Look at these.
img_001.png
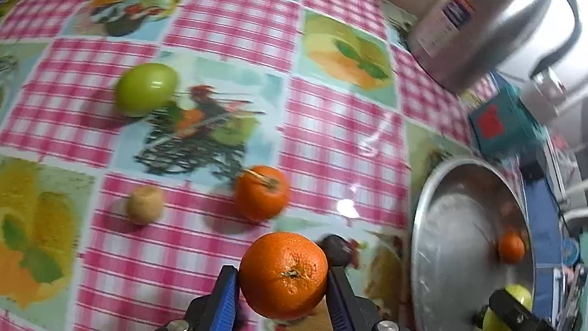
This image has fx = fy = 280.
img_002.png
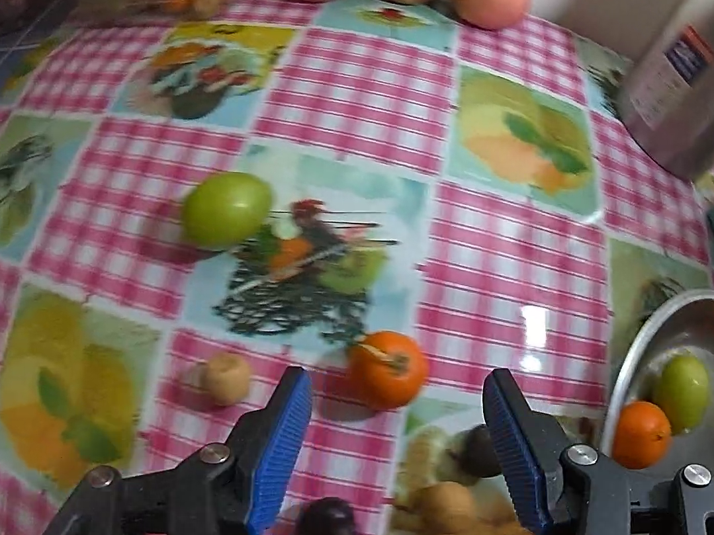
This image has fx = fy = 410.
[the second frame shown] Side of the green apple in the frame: left.
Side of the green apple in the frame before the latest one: left.
